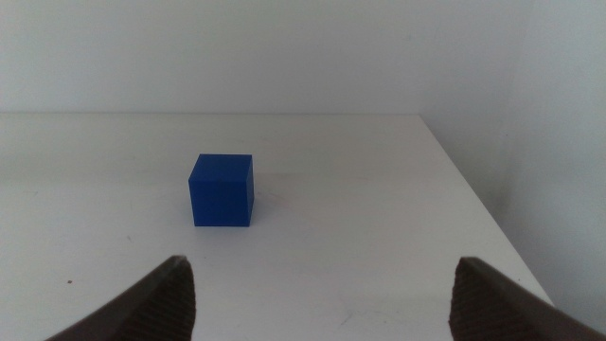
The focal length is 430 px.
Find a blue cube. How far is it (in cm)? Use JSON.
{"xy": [222, 188], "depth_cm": 38.4}
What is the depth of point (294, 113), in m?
0.665
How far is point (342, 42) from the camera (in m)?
0.616
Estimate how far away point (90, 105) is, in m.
0.649
